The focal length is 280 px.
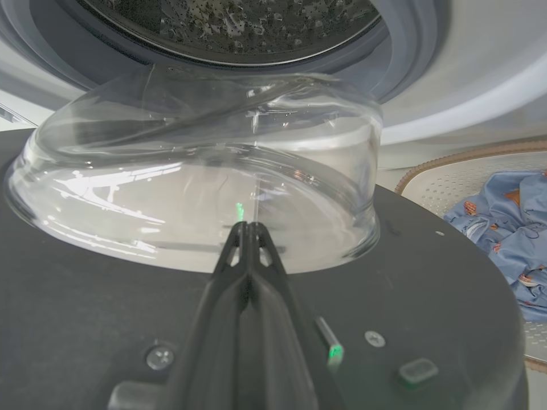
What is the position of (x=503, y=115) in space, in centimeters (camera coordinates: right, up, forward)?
(21.5, 8.4, 28.4)

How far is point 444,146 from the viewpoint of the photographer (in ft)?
1.27

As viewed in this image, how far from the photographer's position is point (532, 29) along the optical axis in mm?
184

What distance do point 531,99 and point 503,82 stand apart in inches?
1.17

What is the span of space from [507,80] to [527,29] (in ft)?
0.21

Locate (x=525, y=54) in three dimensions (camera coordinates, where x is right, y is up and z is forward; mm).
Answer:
(175, 104, 207)

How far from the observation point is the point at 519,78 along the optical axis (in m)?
0.23

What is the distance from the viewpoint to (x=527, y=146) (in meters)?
0.34

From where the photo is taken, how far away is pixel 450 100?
0.969ft

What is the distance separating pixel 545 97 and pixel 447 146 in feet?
0.48

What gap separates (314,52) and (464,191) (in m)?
0.32

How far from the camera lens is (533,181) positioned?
0.39 m

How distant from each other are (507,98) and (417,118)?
9.3 centimetres

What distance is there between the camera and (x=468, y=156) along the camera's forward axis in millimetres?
396

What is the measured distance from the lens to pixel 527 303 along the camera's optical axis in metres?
0.41

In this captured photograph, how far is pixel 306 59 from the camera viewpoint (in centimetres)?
44.8

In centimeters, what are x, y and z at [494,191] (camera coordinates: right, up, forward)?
(31.8, 2.0, 44.2)

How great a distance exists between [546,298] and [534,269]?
0.141ft
